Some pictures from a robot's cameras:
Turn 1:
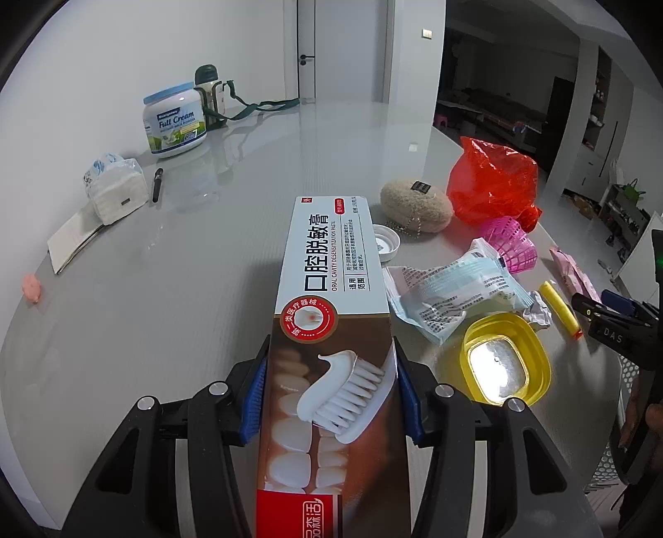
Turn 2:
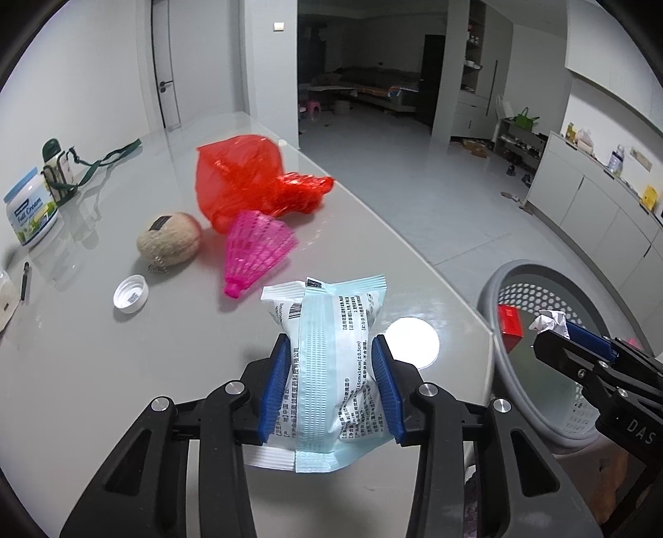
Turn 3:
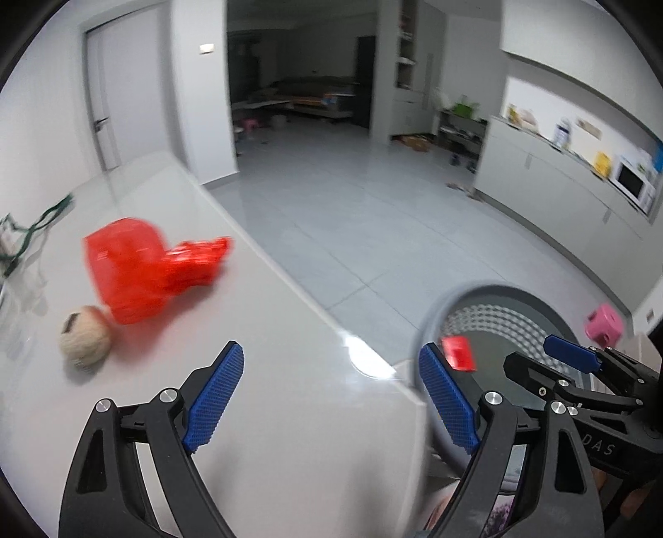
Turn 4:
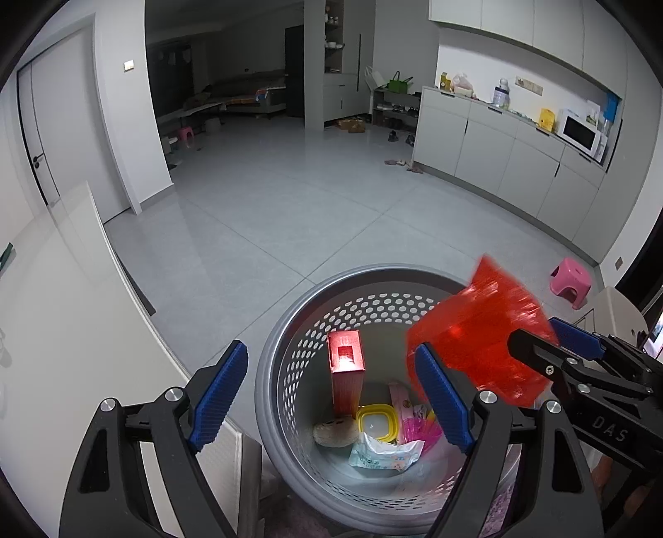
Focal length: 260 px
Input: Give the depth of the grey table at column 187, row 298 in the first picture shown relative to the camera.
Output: approximately 186 mm
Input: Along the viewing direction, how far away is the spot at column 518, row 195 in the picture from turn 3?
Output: approximately 1678 mm
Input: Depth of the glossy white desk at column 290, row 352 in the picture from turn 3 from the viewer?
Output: approximately 193 mm
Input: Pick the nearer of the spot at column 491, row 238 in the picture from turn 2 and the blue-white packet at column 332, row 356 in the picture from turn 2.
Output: the blue-white packet at column 332, row 356 in the picture from turn 2
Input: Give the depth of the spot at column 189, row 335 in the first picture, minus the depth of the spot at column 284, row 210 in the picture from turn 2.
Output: -90 mm
